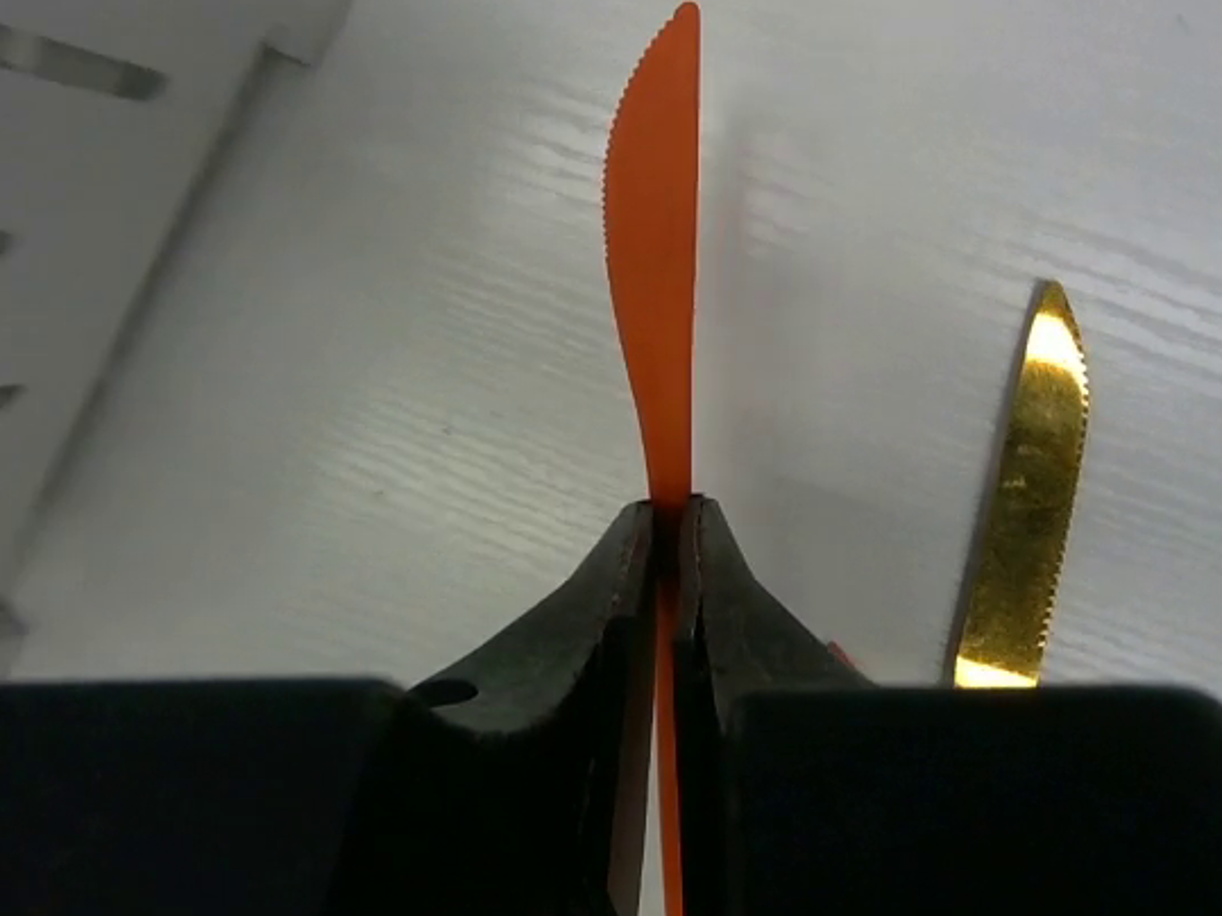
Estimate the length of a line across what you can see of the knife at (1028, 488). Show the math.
Actual span ≈ 1.6 cm
Edge pixels: (993, 481), (1073, 497)
Span in pixels = √((1073 − 993)² + (497 − 481)²) = 82 px
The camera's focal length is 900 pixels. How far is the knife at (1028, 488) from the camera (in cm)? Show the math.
Depth = focal length × actual span / span in pixels = 900 × 1.6 / 82 = 17.6 cm
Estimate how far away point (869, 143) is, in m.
0.173
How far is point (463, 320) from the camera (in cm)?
18.7
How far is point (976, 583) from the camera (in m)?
0.179
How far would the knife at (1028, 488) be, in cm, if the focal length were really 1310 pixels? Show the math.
Depth = focal length × actual span / span in pixels = 1310 × 1.6 / 82 = 25.6 cm
